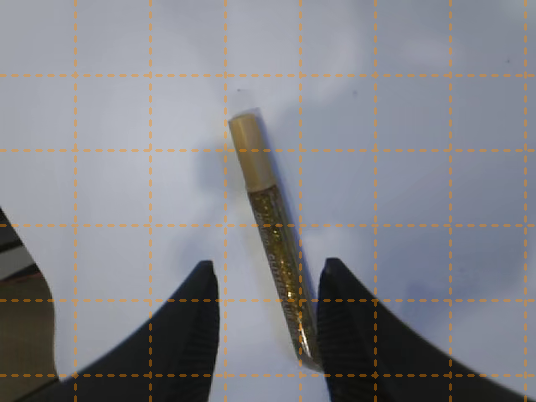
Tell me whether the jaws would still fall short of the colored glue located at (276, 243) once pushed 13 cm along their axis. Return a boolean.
False

